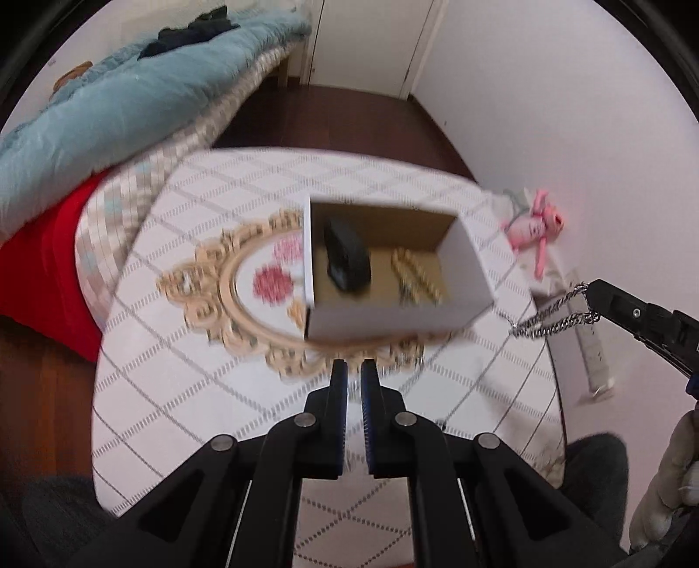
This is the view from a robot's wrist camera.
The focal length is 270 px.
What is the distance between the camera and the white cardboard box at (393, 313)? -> 21.4 centimeters.
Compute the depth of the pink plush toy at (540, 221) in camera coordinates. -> 70.4 centimeters.
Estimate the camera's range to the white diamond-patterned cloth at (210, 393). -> 20.1 centimeters.
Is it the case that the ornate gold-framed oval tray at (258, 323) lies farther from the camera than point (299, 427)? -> Yes.
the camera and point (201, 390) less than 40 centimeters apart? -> Yes.
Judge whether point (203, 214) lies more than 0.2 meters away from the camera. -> Yes.
